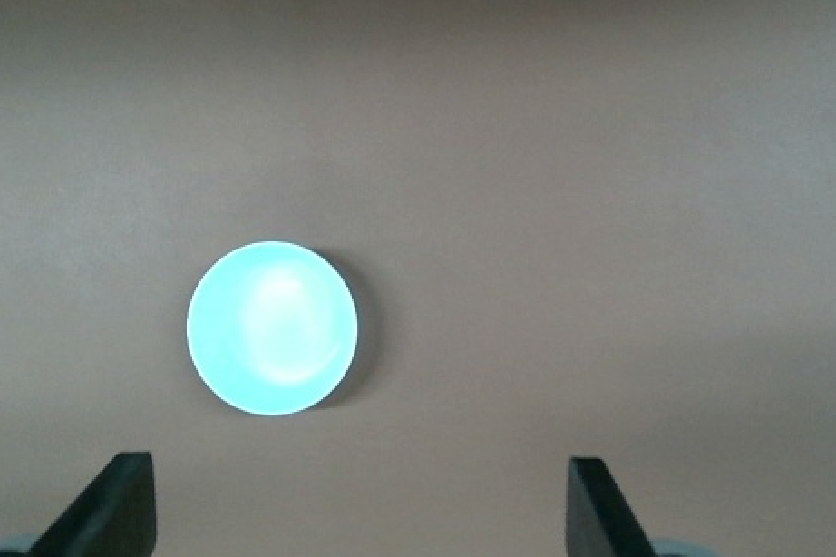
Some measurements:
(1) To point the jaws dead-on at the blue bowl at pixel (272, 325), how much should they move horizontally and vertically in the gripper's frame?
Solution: left by 0.090 metres and down by 0.062 metres
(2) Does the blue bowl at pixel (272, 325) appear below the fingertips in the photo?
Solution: no
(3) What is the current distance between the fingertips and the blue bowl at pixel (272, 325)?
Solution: 0.368 metres
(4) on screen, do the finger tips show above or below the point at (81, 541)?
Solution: above
